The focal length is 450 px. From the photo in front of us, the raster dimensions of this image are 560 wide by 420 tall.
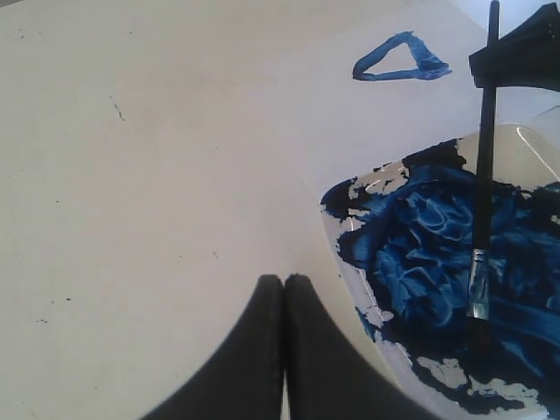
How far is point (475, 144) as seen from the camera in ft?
1.405

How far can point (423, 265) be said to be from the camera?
0.377 m

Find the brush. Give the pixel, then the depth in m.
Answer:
(482,171), 0.420 m

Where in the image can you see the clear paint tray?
(538, 138)

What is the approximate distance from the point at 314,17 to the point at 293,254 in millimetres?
336

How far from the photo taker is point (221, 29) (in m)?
0.558

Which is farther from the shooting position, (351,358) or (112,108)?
(112,108)

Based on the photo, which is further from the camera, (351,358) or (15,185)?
(15,185)

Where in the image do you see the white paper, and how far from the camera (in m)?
(352, 124), 0.469 m

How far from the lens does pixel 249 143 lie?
0.458 m

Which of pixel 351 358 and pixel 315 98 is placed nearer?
pixel 351 358

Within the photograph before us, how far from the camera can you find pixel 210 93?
497mm

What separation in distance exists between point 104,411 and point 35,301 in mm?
107

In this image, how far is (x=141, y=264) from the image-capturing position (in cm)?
38.9

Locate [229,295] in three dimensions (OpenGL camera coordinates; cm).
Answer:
(-4.1, -6.9, -37.4)

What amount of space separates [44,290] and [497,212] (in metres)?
0.387

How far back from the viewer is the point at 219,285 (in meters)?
0.379

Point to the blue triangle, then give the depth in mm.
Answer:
(399, 75), 508 mm

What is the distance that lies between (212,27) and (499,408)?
0.493 metres

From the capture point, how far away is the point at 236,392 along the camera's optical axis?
0.227ft

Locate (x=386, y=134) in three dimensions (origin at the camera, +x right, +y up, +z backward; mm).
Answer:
(107, 76, -460)
